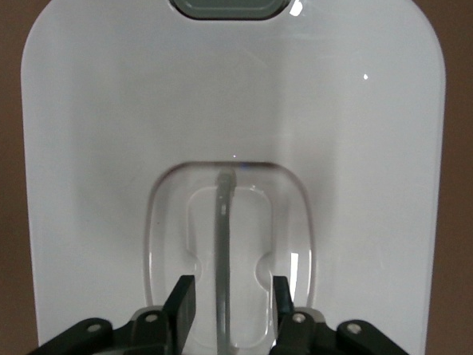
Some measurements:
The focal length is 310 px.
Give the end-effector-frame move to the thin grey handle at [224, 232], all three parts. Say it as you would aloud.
One centimetre to the left, three centimetres up and three centimetres forward
